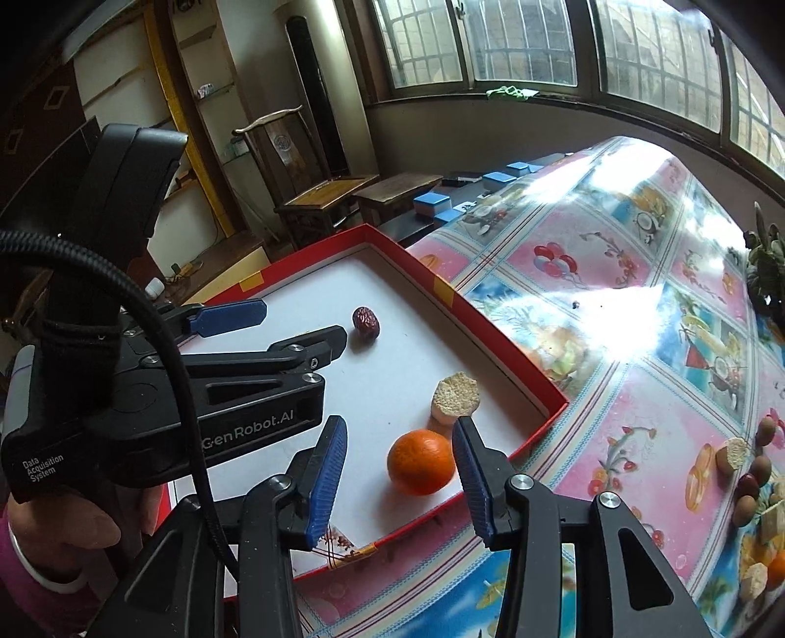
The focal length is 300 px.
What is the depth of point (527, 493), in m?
0.070
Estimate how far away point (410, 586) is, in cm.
12.4
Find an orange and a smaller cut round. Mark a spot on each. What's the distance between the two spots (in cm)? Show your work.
Orange: pixel (421, 464), depth ≈ 13.0 cm
Smaller cut round: pixel (456, 397), depth ≈ 17.0 cm
Offset across the image ≈ 3.4 cm
Depth offset = 17.0 - 13.0 = 4.0 cm
Total distance = √(offset across the image² + depth offset²) = √(3.4² + 4.0²) = 5.2 cm
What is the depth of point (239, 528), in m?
0.062
